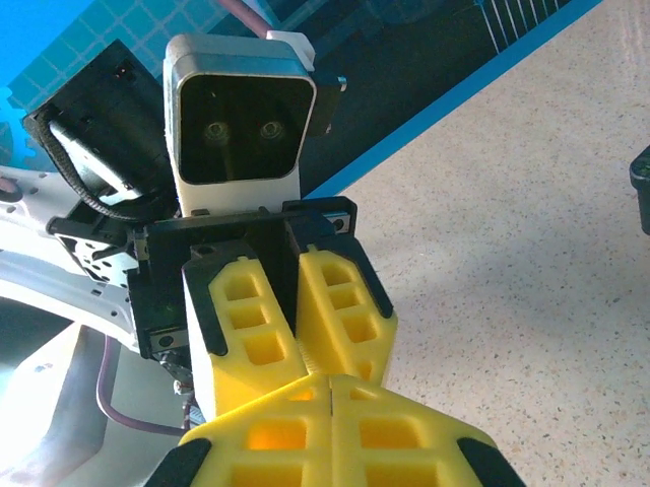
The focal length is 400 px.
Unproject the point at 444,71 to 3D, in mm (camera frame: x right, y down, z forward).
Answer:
(200, -299, 669)

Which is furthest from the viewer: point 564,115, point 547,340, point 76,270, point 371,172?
point 371,172

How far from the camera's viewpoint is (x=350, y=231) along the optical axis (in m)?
0.190

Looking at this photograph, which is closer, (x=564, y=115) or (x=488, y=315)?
(x=488, y=315)

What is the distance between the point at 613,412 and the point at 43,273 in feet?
1.539

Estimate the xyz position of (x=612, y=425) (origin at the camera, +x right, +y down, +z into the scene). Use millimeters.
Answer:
(199, 124, 273)

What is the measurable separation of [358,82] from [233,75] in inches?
22.80

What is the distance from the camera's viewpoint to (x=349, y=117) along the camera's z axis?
0.678 meters

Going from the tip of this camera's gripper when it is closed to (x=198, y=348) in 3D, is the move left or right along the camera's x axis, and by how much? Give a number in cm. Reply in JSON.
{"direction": "left", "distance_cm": 4.0}

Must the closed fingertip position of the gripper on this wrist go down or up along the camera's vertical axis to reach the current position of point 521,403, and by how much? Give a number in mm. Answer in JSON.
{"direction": "down", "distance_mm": 89}

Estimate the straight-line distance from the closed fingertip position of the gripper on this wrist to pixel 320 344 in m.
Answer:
0.041

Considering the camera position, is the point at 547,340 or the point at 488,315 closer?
the point at 547,340

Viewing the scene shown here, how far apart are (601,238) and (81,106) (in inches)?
16.08

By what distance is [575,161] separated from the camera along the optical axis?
429 mm

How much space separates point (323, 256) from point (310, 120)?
0.160ft

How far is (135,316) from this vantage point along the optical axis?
6.03 inches

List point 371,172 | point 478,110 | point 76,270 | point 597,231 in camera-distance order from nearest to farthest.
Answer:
point 76,270, point 597,231, point 478,110, point 371,172

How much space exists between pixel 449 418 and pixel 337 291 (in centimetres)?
7.1

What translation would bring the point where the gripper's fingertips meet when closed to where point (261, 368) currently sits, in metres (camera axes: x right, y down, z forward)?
(-0.019, -0.002, 0.015)

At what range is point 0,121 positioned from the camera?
0.549 meters

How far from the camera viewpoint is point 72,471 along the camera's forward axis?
59.0 cm

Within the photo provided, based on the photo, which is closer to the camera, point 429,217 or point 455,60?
point 429,217

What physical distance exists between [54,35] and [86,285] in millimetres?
370

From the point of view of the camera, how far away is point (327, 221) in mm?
162

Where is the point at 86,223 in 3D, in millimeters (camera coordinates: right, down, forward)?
(-159, -16, 261)

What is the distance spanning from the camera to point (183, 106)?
0.118m

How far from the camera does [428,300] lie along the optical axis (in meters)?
0.426
